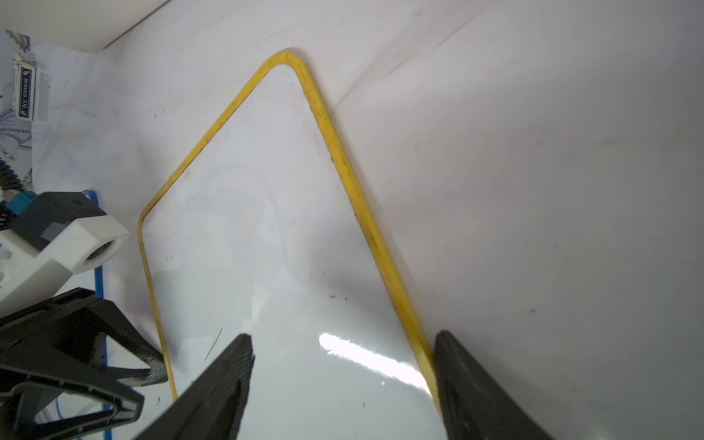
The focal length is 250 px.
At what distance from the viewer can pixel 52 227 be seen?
0.472ft

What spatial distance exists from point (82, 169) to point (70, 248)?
0.22 meters

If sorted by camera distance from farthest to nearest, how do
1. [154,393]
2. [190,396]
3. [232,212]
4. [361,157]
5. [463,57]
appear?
[154,393] → [232,212] → [361,157] → [463,57] → [190,396]

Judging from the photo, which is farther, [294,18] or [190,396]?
[294,18]

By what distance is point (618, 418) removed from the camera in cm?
8.0

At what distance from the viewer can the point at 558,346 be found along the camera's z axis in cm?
8.5

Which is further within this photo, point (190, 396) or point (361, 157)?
point (361, 157)

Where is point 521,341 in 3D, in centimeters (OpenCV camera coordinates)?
(5.9, 3.9, 9.0)

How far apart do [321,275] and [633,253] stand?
111 millimetres

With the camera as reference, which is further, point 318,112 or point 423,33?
point 318,112

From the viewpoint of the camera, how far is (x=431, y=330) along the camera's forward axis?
0.341ft

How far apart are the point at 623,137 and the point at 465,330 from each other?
2.95 inches

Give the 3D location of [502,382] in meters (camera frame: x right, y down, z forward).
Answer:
(0.054, 0.055, 0.093)

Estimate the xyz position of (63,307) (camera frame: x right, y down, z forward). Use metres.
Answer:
(-0.209, 0.059, 0.174)

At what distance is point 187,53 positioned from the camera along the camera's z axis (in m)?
0.17

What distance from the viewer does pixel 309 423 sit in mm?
135

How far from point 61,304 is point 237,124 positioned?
18.7cm

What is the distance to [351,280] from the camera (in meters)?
0.12

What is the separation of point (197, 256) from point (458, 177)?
17.5cm

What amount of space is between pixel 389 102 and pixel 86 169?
37.1cm

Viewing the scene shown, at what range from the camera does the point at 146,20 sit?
202 millimetres

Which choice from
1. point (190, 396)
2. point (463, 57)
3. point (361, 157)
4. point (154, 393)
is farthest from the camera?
point (154, 393)

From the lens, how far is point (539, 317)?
0.287 feet
